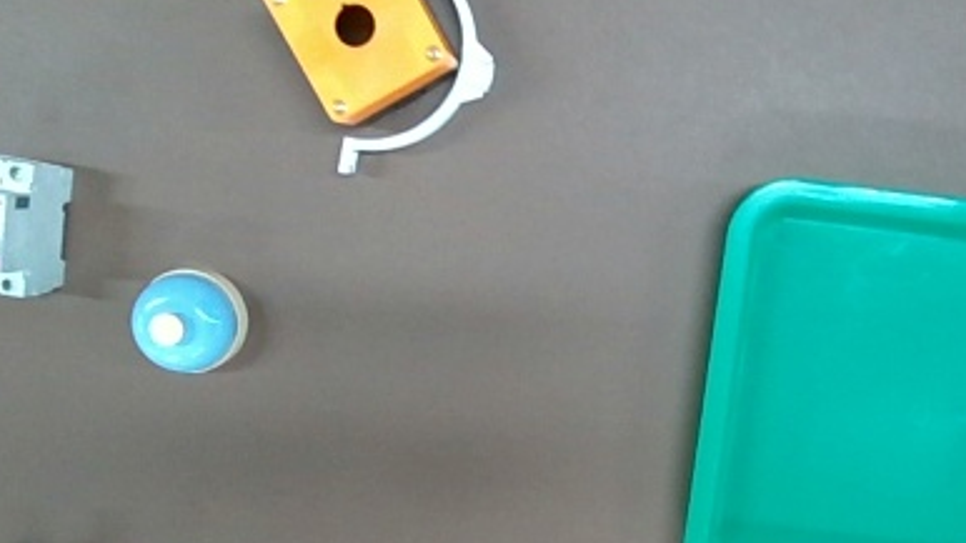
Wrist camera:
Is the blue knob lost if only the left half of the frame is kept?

no

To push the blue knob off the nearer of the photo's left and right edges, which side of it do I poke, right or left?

right

